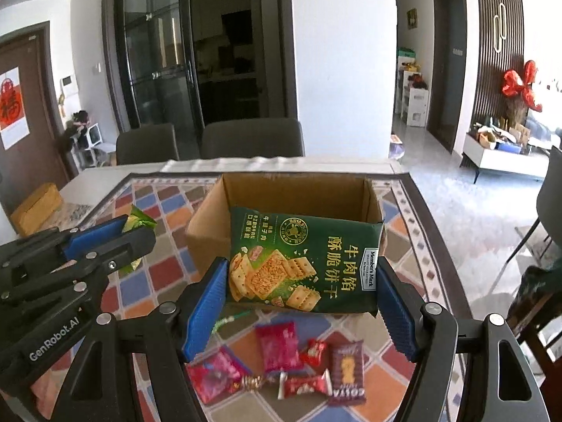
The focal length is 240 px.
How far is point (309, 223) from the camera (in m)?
0.115
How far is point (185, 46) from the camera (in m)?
1.304
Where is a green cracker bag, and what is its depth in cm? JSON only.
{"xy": [315, 264], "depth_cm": 10.6}
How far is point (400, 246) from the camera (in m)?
0.425
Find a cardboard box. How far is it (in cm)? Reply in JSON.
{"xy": [327, 195], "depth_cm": 37.0}
